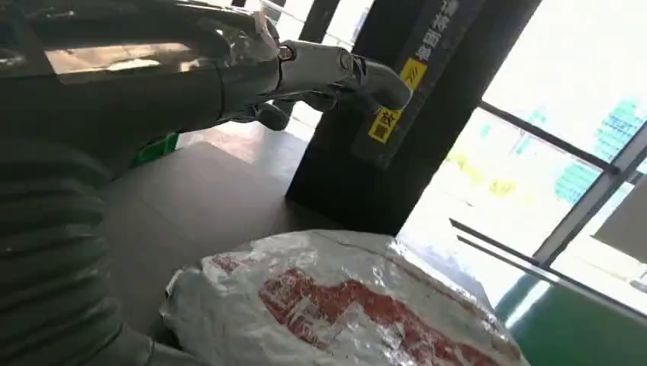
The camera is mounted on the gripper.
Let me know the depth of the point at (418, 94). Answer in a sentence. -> It's roughly 0.344 m from the lens.
